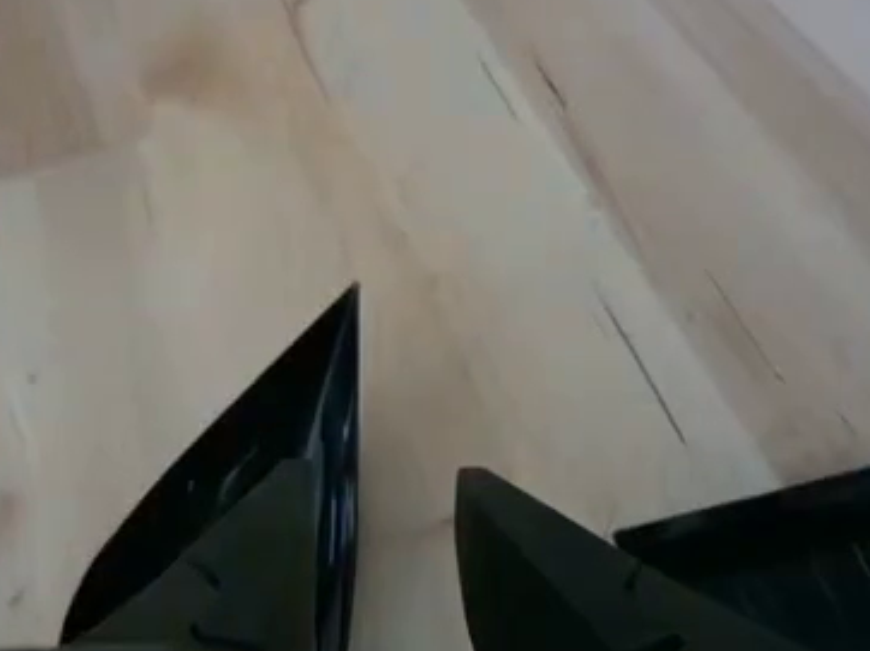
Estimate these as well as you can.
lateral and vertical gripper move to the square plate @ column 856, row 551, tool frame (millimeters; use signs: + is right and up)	(+82, -20)
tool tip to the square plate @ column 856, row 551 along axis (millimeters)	17
